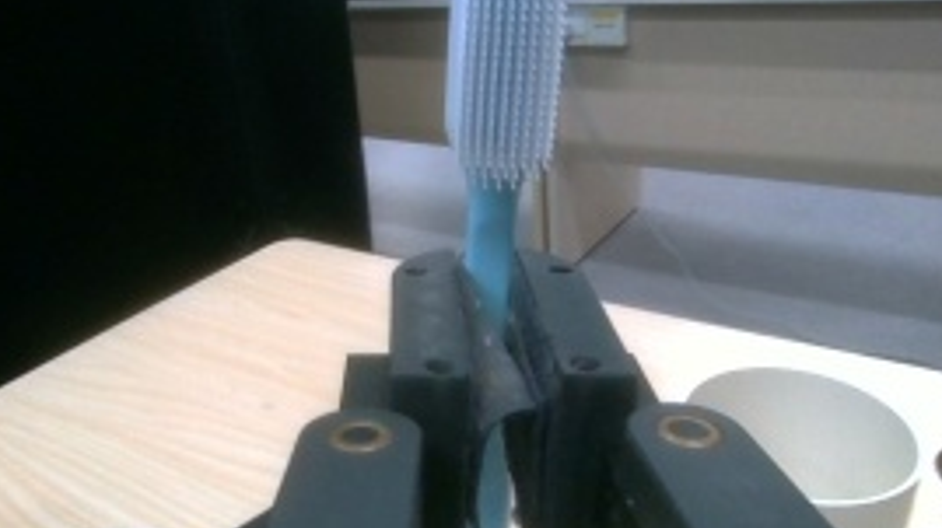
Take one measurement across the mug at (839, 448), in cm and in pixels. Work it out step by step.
True size ≈ 7.0 cm
Edge pixels: (744, 367), (913, 510)
Apparent size = √((913 − 744)² + (510 − 367)²) = 221 px
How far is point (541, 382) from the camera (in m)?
0.083
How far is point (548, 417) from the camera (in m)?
0.080
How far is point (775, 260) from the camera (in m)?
1.929
